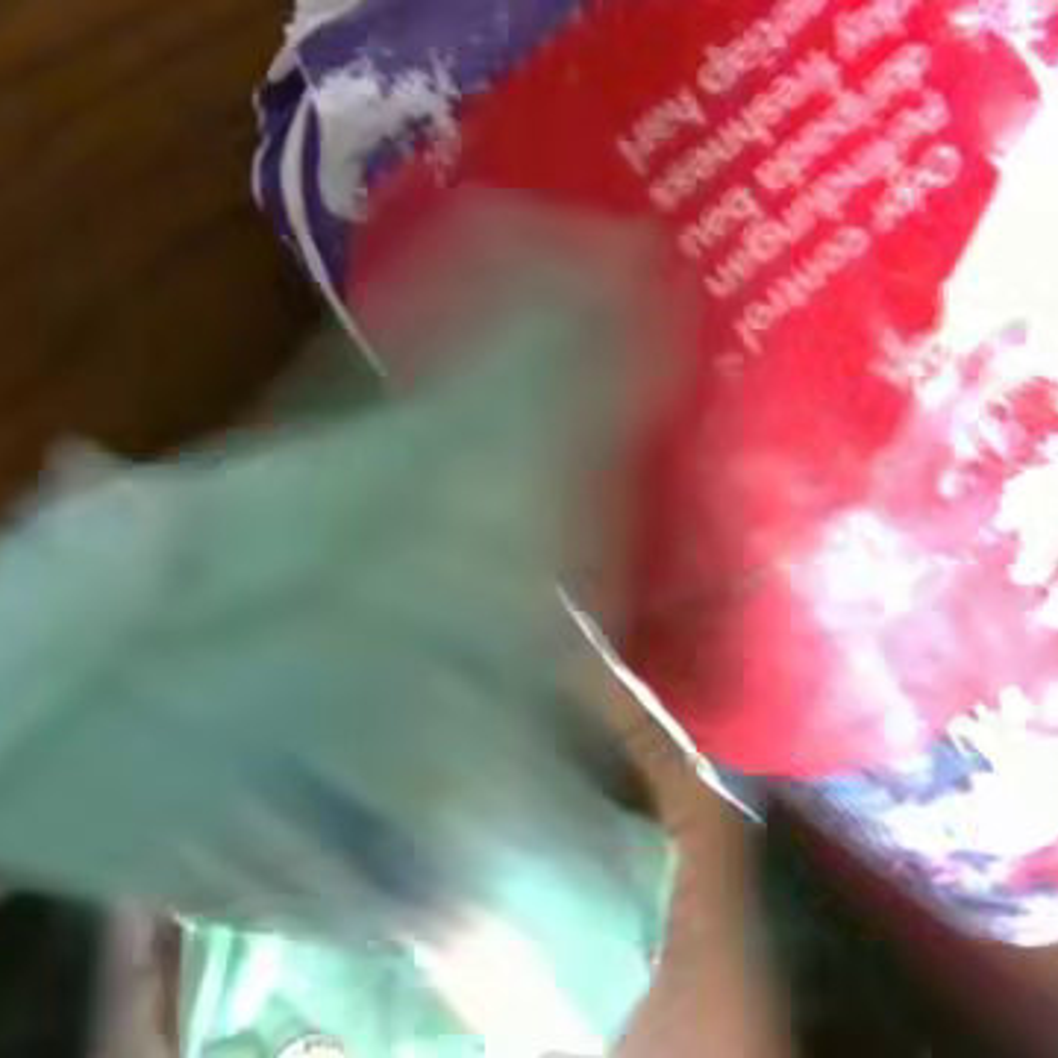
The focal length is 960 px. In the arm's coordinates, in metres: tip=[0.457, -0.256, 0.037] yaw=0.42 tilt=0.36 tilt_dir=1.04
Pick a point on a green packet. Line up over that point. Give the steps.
Green packet: pixel (268, 677)
Going straight down, the gripper lands at: (396, 860)
Error right in the picture ≈ -0.012 m
Error up in the picture ≈ 0.020 m
Picture right, in the arm's axes = (cos(yaw), sin(yaw)) = (cos(0.42), sin(0.42)) = (0.913, 0.408)
Picture up, in the arm's axes = (-sin(yaw), cos(yaw)) = (-0.408, 0.913)
Move = error right × picture right + error up × picture up = -0.012 × (0.913, 0.408) + 0.020 × (-0.408, 0.913) = (-0.019, 0.013) m
Goal = tip + move = (0.457, -0.256) + (-0.019, 0.013) = (0.438, -0.243) m
Distance to move = √((-0.019)² + 0.013²) = 0.023 m
Already lined up (within 0.02 m)? 0.023 ≥ 0.02, so no
